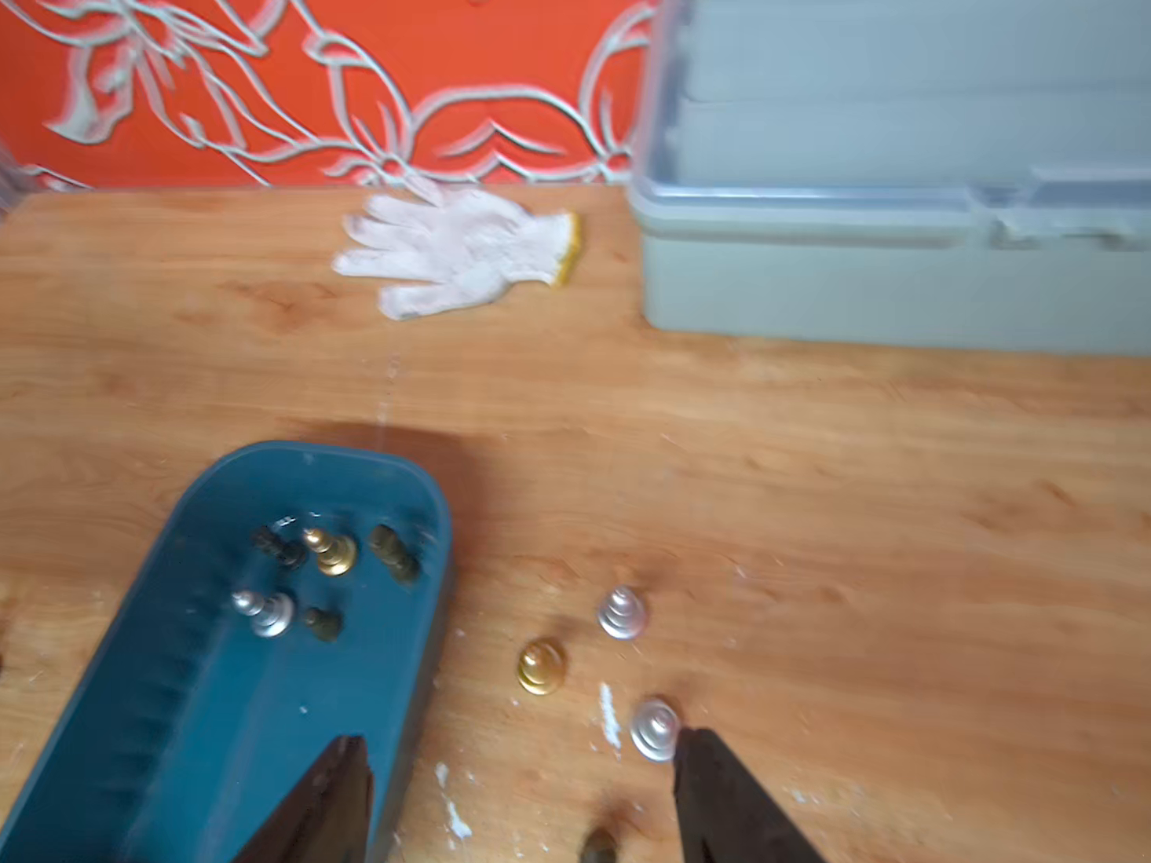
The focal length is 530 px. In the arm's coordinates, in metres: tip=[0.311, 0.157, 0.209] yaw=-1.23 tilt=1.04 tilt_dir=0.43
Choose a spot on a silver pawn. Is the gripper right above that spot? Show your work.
Silver pawn: at (655, 728)
Spot straight below the gripper: (581, 797)
Error right in the picture ≈ 0.038 m
Error up in the picture ≈ 0.028 m
Picture right, in the arm's axes = (cos(yaw), sin(yaw)) = (cos(-1.23), sin(-1.23)) = (0.334, -0.942)
Picture up, in the arm's axes = (-sin(yaw), cos(yaw)) = (0.942, 0.334)
Move = error right × picture right + error up × picture up = 0.038 × (0.334, -0.942) + 0.028 × (0.942, 0.334) = (0.039, -0.026) m
Goal = tip + move = (0.311, 0.157) + (0.039, -0.026) = (0.350, 0.131) m
Distance to move = √(0.039² + (-0.026)²) = 0.047 m
Lined up (within 0.02 m)? 0.047 ≥ 0.02, so no
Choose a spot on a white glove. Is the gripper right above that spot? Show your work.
White glove: at (461, 252)
Spot straight below the gripper: (581, 797)
Error right in the picture ≈ -0.082 m
Error up in the picture ≈ 0.374 m
Picture right, in the arm's axes = (cos(yaw), sin(yaw)) = (cos(-1.23), sin(-1.23)) = (0.334, -0.942)
Picture up, in the arm's axes = (-sin(yaw), cos(yaw)) = (0.942, 0.334)
Move = error right × picture right + error up × picture up = -0.082 × (0.334, -0.942) + 0.374 × (0.942, 0.334) = (0.325, 0.202) m
Goal = tip + move = (0.311, 0.157) + (0.325, 0.202) = (0.636, 0.359) m
Distance to move = √(0.325² + 0.202²) = 0.383 m
Lined up (within 0.02 m)? 0.383 ≥ 0.02, so no
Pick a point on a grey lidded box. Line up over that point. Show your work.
Grey lidded box: at (967, 270)
Spot straight below the gripper: (581, 797)
Error right in the picture ≈ 0.223 m
Error up in the picture ≈ 0.225 m
Picture right, in the arm's axes = (cos(yaw), sin(yaw)) = (cos(-1.23), sin(-1.23)) = (0.334, -0.942)
Picture up, in the arm's axes = (-sin(yaw), cos(yaw)) = (0.942, 0.334)
Move = error right × picture right + error up × picture up = 0.223 × (0.334, -0.942) + 0.225 × (0.942, 0.334) = (0.286, -0.135) m
Goal = tip + move = (0.311, 0.157) + (0.286, -0.135) = (0.597, 0.022) m
Distance to move = √(0.286² + (-0.135)²) = 0.316 m
Lined up before moving (within 0.02 m)? 0.316 ≥ 0.02, so no
